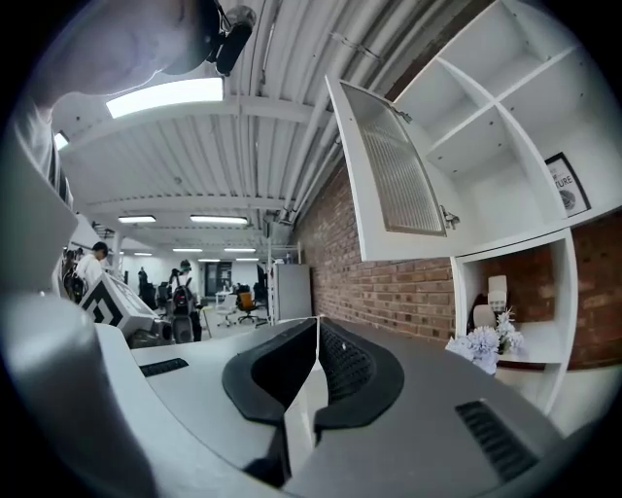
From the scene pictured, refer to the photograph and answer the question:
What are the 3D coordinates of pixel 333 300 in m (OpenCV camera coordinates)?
(0.198, 0.603, 1.583)

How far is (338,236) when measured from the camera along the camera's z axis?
5.016ft

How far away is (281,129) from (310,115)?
1.562 feet

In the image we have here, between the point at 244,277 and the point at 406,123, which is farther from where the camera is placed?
the point at 244,277

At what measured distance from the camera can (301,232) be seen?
3.06 m

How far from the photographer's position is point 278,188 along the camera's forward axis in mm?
2586

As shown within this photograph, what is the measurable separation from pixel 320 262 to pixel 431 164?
5.738 feet

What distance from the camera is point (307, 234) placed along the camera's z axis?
261.4 centimetres

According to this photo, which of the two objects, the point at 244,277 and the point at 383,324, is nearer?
the point at 383,324

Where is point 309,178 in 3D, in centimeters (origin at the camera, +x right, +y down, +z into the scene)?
(-8.4, -86.4, 177.5)

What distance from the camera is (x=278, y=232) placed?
12.979 ft

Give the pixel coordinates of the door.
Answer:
[390,186]

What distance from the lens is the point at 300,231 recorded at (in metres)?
3.12

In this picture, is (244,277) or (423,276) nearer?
(423,276)

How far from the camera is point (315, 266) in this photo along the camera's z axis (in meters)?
2.19

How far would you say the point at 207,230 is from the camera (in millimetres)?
3686

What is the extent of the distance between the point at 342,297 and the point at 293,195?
1.83 metres

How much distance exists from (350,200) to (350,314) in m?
1.06
